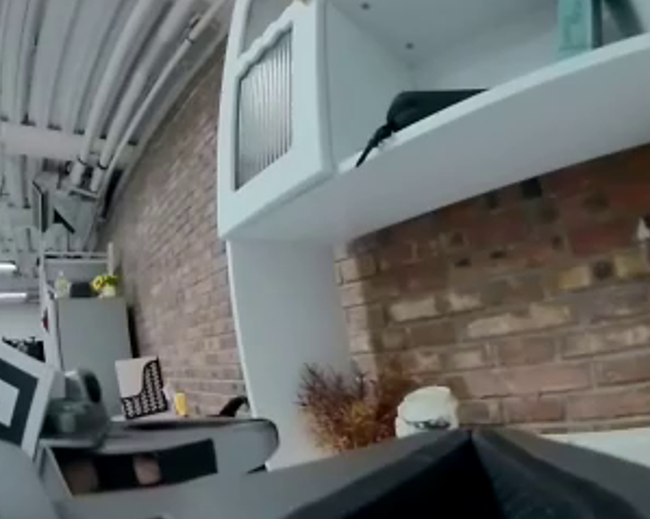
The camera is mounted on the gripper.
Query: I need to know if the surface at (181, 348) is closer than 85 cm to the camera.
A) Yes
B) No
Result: B)
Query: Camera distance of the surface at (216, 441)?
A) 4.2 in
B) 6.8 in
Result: B)
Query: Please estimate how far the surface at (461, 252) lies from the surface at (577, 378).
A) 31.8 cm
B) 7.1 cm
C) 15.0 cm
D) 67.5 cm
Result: A)
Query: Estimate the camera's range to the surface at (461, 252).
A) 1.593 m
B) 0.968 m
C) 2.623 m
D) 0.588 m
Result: D)
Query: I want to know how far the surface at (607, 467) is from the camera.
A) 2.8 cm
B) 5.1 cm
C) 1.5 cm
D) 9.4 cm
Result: B)
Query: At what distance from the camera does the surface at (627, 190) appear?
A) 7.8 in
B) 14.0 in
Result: B)
